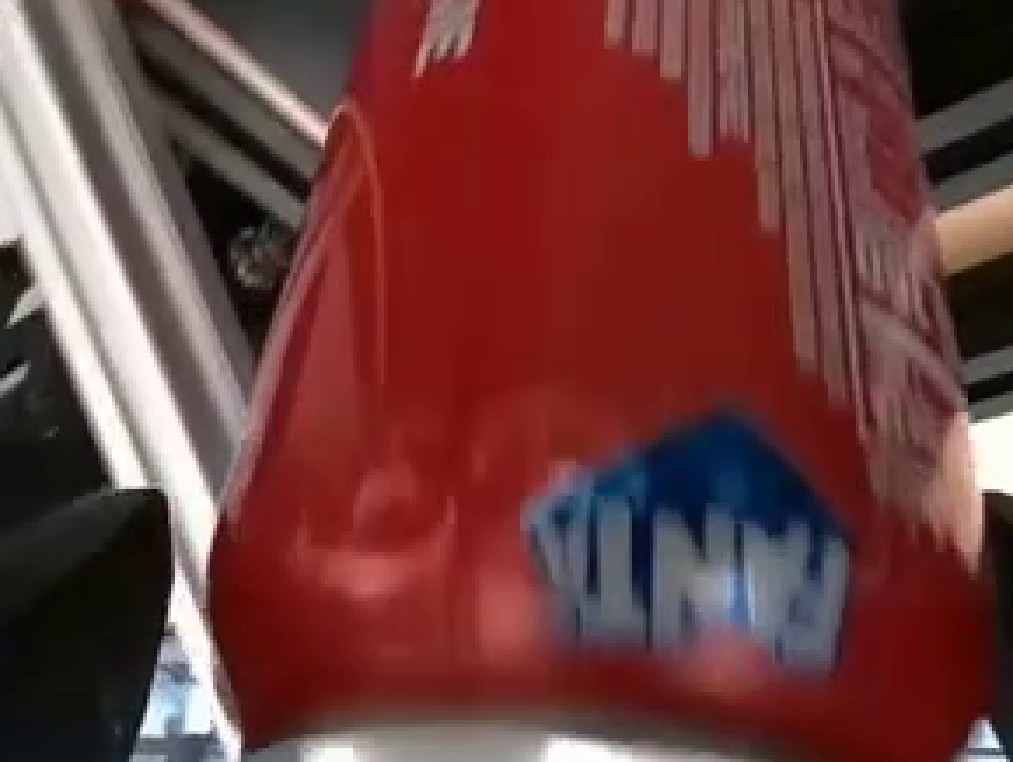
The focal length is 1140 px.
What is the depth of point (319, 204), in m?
0.105
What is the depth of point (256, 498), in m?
0.088
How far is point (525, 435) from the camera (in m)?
0.078
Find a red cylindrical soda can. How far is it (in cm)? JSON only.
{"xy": [630, 309], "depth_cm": 8.2}
